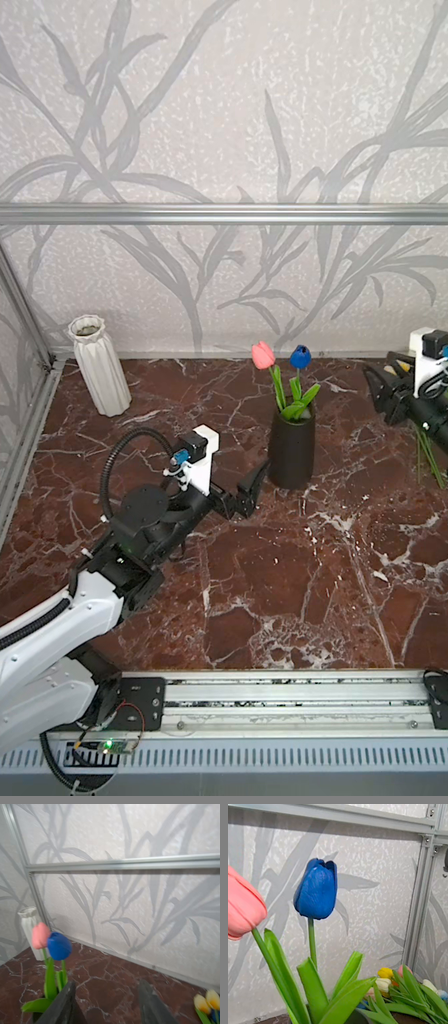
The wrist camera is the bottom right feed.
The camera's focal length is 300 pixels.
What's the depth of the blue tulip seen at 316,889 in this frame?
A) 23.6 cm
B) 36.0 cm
A) 23.6 cm
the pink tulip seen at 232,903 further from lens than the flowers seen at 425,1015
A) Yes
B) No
B) No
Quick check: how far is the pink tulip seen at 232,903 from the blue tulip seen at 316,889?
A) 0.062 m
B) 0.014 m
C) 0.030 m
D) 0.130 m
A) 0.062 m
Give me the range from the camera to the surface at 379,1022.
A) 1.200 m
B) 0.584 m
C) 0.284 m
B) 0.584 m
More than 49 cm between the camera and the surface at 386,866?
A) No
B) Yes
B) Yes
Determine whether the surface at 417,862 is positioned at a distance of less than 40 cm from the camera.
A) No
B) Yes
A) No
